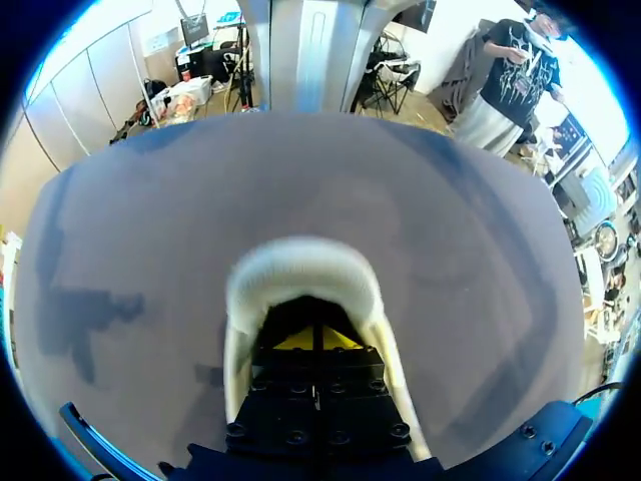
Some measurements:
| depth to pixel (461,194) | 24.0 cm |
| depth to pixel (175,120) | 131.9 cm |
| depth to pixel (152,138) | 23.0 cm |
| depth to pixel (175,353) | 13.0 cm |
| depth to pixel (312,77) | 42.8 cm |
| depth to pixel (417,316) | 16.7 cm |
